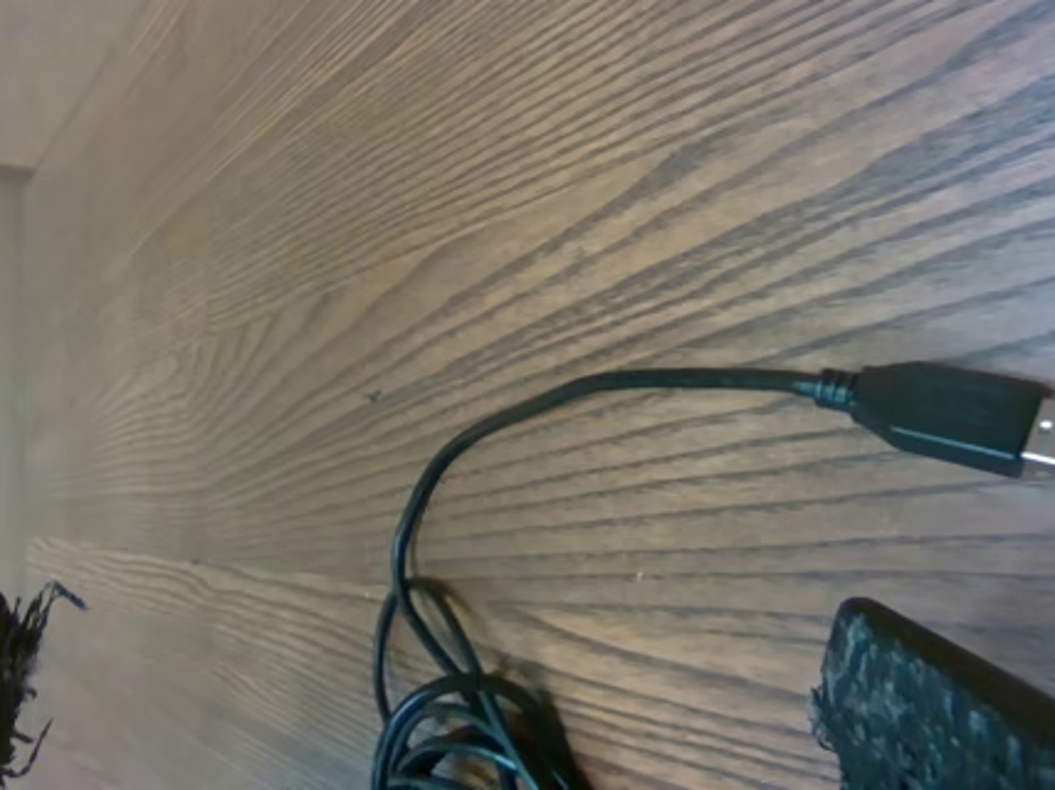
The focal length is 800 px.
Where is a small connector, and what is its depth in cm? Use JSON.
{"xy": [984, 420], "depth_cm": 13.9}
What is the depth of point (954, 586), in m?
0.150
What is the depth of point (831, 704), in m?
0.095
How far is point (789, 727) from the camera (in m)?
0.175
